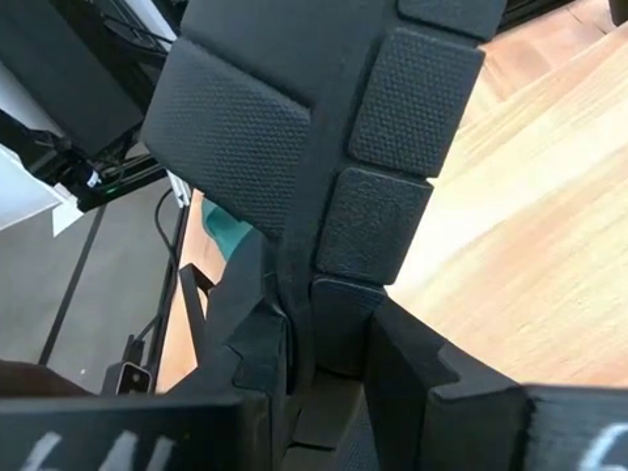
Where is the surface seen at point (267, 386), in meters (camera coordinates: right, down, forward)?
(-0.007, 0.022, 0.061)

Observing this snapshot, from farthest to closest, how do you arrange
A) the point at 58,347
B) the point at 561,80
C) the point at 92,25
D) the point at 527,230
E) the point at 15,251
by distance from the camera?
the point at 15,251 → the point at 58,347 → the point at 92,25 → the point at 561,80 → the point at 527,230

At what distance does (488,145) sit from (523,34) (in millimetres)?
407

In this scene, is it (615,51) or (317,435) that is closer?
(317,435)

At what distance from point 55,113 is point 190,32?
10.656 feet

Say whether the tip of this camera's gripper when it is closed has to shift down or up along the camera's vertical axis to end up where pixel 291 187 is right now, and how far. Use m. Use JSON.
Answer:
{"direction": "up", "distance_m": 0.029}

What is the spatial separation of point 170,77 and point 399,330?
0.072 m

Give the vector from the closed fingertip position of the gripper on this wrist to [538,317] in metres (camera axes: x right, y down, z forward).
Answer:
(0.111, 0.023, 0.113)

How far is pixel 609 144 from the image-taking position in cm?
26.8

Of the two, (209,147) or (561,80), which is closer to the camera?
(209,147)

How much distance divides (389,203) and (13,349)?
8.608ft

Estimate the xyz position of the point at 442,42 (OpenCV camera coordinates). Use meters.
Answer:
(0.023, -0.035, 0.078)

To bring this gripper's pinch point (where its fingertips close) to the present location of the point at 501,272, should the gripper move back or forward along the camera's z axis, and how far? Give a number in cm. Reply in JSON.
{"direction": "forward", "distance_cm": 13.6}

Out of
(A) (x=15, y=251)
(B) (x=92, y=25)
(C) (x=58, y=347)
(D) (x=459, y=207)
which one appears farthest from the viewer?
(A) (x=15, y=251)

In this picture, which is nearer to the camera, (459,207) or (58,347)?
(459,207)

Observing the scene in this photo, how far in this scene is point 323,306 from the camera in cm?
9.2

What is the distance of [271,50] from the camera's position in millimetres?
84

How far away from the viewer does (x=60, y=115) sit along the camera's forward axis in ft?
9.030

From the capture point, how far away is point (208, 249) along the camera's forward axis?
60.3 cm

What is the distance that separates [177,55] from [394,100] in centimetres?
4.8

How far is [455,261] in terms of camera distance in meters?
0.262

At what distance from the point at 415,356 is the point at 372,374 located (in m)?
0.021

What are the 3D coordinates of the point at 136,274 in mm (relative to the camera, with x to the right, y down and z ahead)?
(-881, 192, 2045)

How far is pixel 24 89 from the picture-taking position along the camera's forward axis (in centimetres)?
267.1

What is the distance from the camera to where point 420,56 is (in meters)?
0.078

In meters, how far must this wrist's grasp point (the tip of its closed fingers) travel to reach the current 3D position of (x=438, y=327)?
0.150

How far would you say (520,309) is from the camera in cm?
22.9
